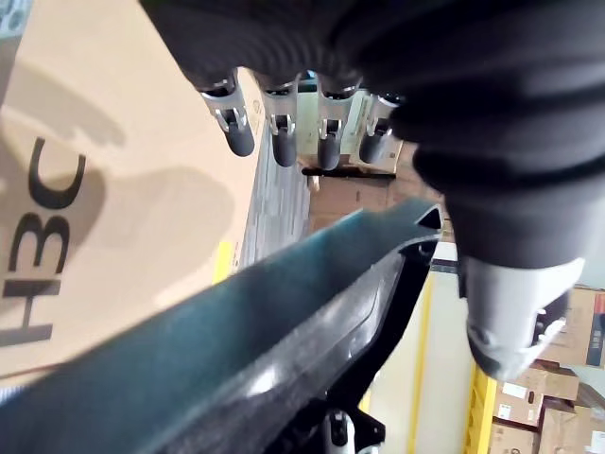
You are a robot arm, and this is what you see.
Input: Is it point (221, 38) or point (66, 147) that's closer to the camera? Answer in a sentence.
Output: Point (221, 38) is closest.
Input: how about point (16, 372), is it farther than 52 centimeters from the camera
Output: no
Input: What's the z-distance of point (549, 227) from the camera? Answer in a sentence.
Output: Its depth is about 6.4 centimeters.
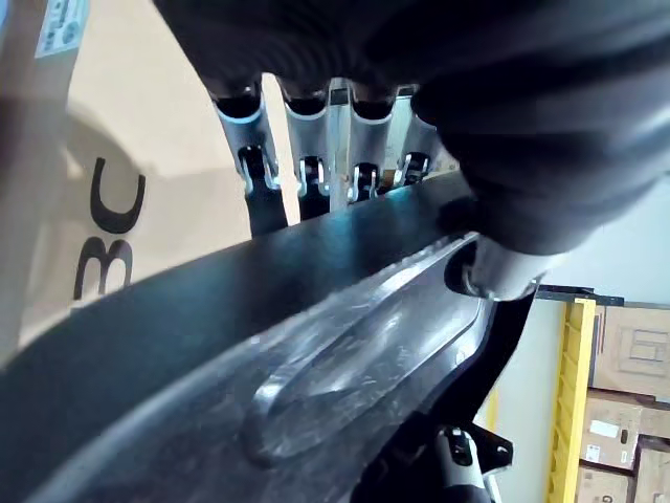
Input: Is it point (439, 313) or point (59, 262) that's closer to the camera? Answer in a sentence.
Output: Point (439, 313) is closest.
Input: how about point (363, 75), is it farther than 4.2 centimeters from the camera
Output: yes
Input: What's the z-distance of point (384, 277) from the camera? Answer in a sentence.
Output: Its depth is about 8.4 centimeters.
